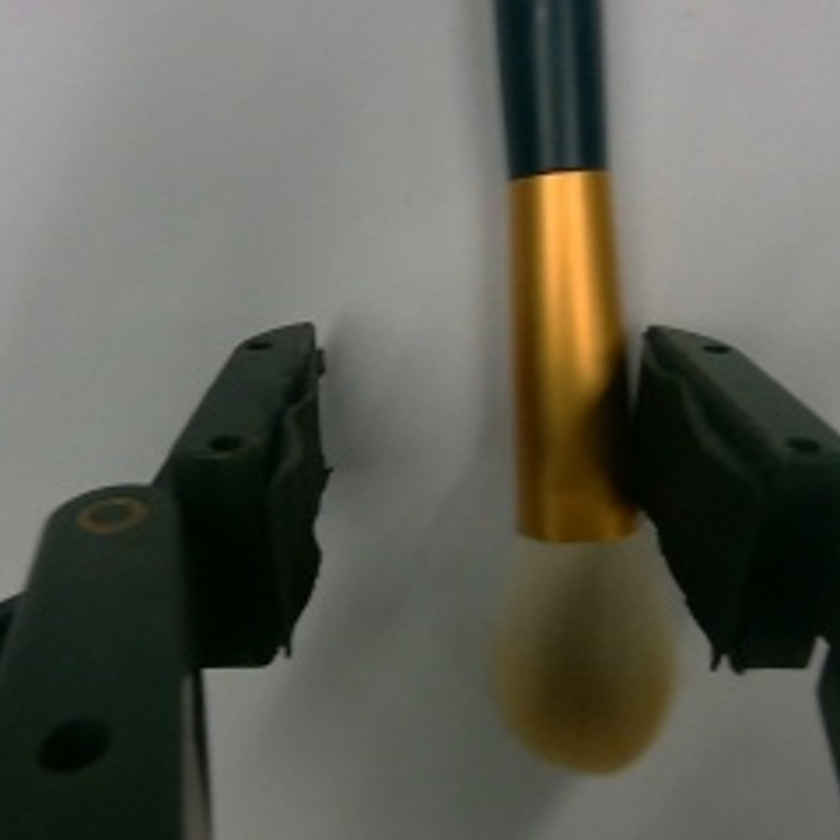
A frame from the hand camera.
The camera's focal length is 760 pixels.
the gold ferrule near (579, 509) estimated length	0.044 meters
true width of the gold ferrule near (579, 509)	0.013 meters
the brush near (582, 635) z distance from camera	0.102 meters
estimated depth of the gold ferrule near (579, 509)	0.094 meters
